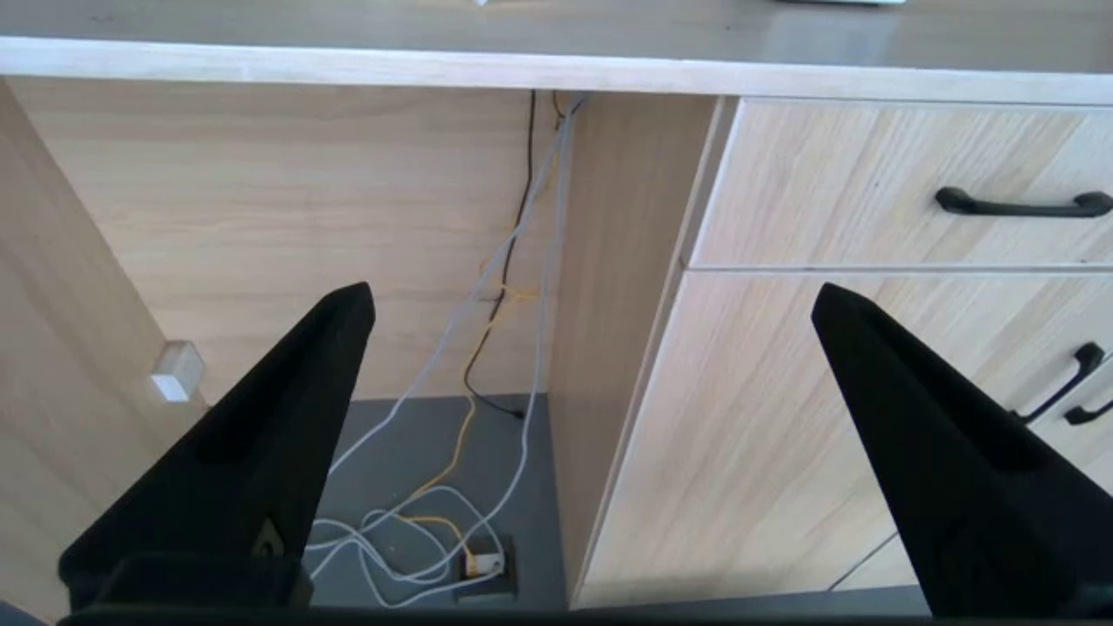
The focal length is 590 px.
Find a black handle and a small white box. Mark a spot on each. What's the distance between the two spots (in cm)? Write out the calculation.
Black handle: pixel (1021, 206), depth: about 37.8 cm
Small white box: pixel (174, 369), depth: about 101.9 cm
Gap across the image: about 97.4 cm
Depth gap = 101.9 - 37.8 = 64.1 cm
Straight-line distance = sqrt(gap across the image^2 + depth gap^2) = sqrt(97.4^2 + 64.1^2) = 116.6 cm
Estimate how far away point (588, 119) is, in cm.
68.8
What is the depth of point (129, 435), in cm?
95.8
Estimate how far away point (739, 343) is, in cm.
46.6
